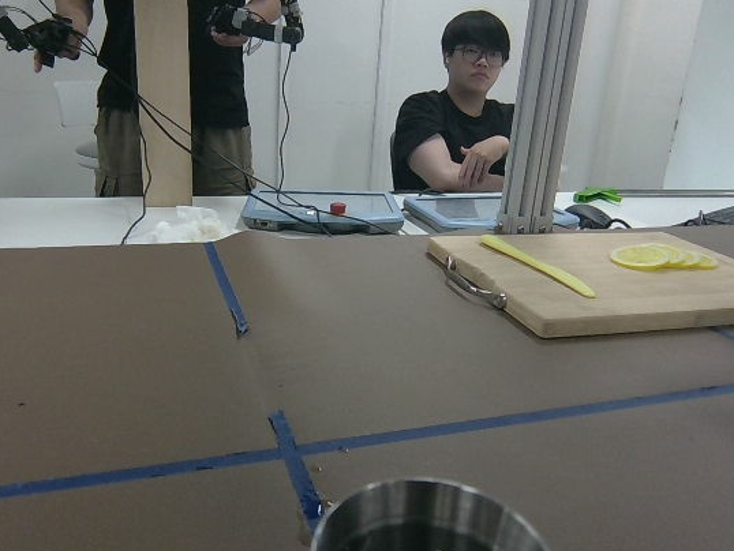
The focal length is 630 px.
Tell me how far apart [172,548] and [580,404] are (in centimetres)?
27.1

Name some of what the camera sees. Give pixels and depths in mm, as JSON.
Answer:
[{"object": "seated person", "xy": [467, 126], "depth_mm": 1878}]

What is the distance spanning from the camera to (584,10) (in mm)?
732

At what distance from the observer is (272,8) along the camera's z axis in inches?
54.09

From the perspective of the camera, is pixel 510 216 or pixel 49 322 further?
pixel 510 216

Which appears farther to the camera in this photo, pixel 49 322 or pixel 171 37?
pixel 171 37

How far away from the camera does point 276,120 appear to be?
2.558 meters

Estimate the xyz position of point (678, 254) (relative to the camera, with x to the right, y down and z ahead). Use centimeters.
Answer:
(33.0, -2.2, 67.9)

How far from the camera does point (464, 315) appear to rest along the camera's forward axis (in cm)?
55.0

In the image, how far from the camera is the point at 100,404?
0.379 m

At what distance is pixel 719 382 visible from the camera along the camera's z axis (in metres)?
0.463

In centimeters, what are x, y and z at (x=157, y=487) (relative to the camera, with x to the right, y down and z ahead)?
(-10.4, 10.5, 31.1)

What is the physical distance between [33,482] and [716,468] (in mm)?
366

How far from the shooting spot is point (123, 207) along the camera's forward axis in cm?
121.8

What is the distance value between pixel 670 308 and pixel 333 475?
364 millimetres

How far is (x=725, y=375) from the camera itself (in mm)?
476

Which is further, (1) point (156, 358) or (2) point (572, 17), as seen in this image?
(2) point (572, 17)

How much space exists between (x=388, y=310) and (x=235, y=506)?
0.898 ft
